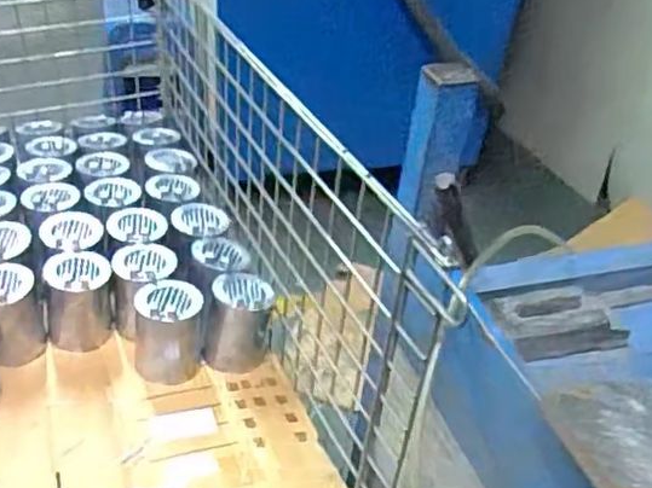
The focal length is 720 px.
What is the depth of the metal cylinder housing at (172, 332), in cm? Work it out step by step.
Opposite edges: (169, 279), (169, 385)
True size ≈ 14.4 cm
Size in pixels = 385 − 279 = 106 px
Depth = focal length × true size ÷ size in pixels = 720 × 14.4 ÷ 106 = 97.8 cm
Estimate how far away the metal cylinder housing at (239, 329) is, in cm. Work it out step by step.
Opposite edges: (245, 272), (230, 374)
True size ≈ 14.5 cm
Size in pixels = √((245 − 230)² + (374 − 272)²) = 103 px
Depth = focal length × true size ÷ size in pixels = 720 × 14.5 ÷ 103 = 101.4 cm
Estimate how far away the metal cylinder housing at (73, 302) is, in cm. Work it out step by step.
Opposite edges: (77, 251), (77, 353)
True size ≈ 14.2 cm
Size in pixels = 353 − 251 = 102 px
Depth = focal length × true size ÷ size in pixels = 720 × 14.2 ÷ 102 = 100.2 cm
